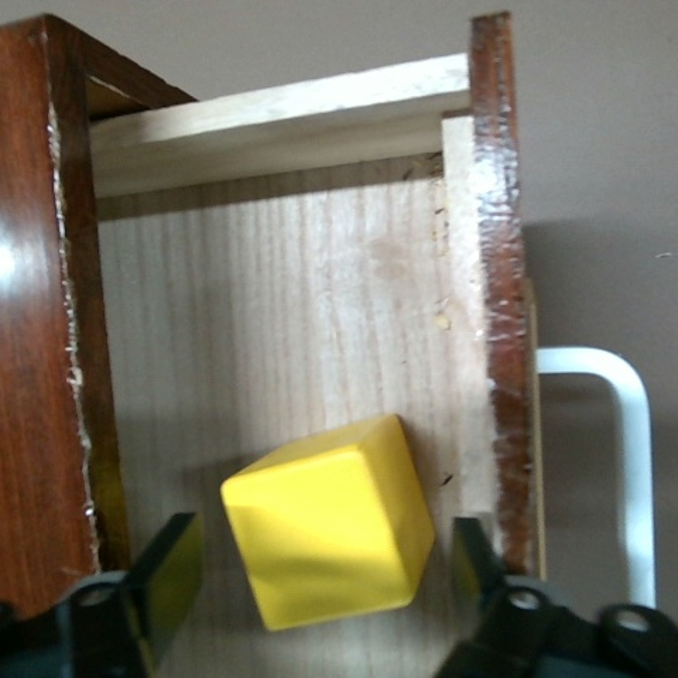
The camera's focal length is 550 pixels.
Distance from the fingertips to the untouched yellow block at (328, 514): 15 millimeters.
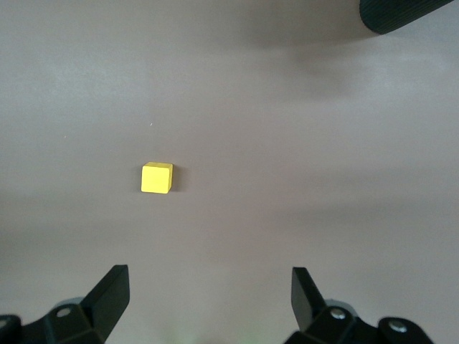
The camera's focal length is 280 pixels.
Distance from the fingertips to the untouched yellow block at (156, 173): 381 millimeters.
